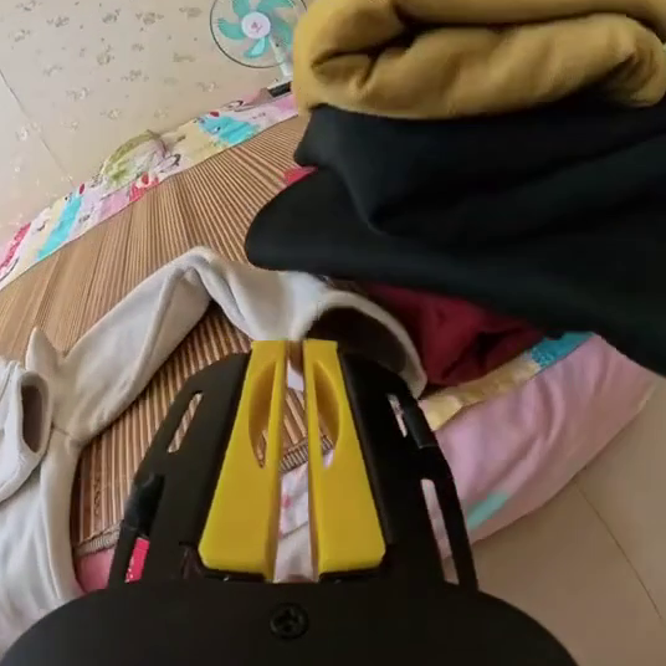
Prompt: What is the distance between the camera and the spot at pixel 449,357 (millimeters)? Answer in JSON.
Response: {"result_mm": 228}

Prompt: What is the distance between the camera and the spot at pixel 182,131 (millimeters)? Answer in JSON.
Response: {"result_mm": 1307}

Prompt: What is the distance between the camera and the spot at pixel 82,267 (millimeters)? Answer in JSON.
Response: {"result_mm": 623}

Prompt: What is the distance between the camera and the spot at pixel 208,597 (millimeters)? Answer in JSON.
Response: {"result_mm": 43}

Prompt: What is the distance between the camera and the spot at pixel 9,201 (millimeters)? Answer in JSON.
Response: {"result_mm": 1172}

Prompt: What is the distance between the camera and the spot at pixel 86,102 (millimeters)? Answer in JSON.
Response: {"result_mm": 1114}

